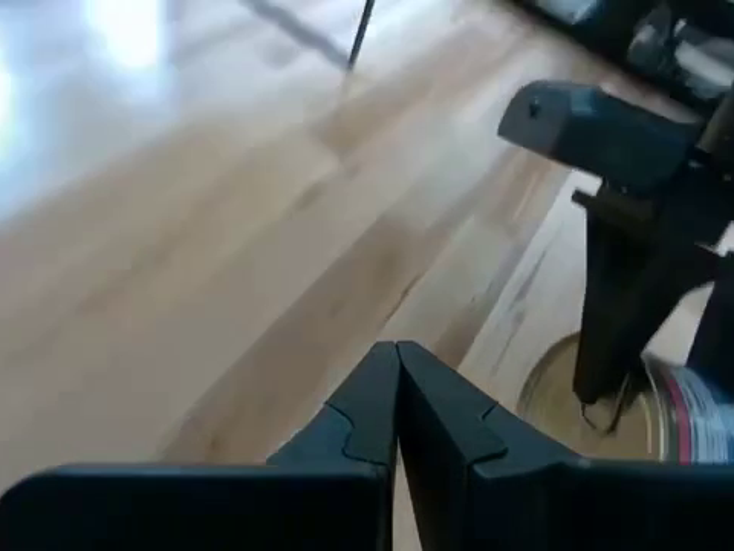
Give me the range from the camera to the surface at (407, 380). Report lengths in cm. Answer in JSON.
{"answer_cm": 8.6}

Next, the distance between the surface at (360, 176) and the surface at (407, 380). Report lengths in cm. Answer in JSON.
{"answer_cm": 25.1}

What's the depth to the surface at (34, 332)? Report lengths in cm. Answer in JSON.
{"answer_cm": 20.4}

